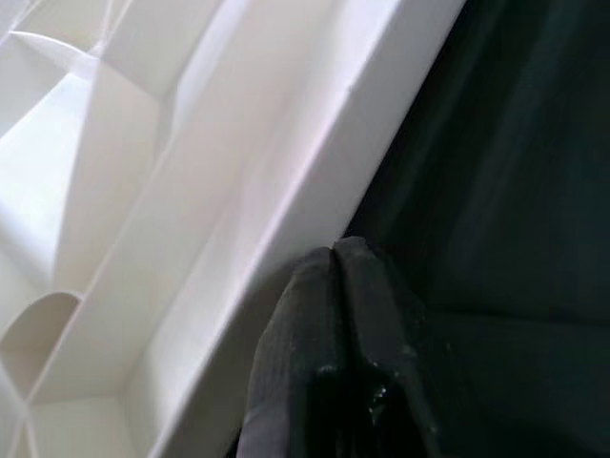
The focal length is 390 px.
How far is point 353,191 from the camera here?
9.7 centimetres

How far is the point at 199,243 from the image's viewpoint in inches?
4.99

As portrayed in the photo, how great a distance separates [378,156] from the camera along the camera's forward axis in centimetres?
10.3

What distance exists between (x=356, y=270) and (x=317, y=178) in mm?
24

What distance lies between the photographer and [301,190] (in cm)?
8.4

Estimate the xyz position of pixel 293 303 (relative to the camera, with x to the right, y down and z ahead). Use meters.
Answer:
(-0.003, 0.014, 0.068)

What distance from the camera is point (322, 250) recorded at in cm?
8.2

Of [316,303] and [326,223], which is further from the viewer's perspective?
[326,223]

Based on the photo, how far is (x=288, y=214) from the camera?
85mm

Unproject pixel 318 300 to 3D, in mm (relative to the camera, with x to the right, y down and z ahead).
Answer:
(2, 13, 68)

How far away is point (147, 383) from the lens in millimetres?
119

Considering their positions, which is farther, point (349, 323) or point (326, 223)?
point (326, 223)

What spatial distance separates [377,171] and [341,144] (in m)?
0.030

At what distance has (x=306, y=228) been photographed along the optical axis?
0.088 m

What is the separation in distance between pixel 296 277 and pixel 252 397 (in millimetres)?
23

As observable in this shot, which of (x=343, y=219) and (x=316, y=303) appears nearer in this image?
(x=316, y=303)

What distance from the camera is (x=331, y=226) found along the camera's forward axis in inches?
3.69

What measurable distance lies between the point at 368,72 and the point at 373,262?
4.5 cm

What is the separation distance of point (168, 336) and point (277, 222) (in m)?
0.062

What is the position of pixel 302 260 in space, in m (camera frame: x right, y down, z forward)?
(-0.001, 0.008, 0.080)

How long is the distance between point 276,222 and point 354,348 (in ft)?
0.117
